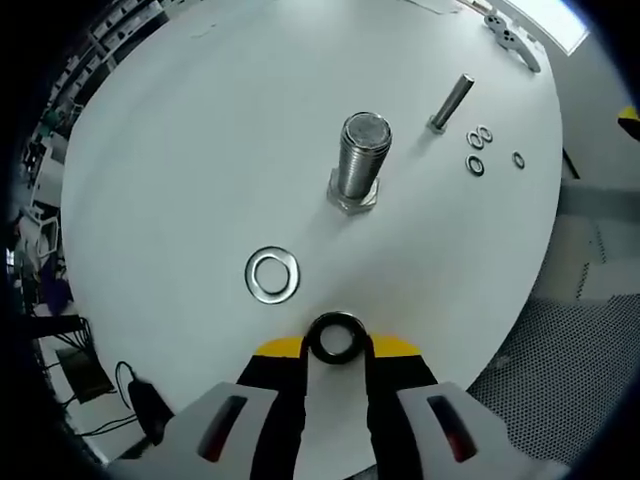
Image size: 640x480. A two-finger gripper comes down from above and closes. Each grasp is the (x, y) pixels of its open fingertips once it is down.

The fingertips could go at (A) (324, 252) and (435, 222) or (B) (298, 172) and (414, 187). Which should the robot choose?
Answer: B

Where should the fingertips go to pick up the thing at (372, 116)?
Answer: [[312, 158], [404, 175]]

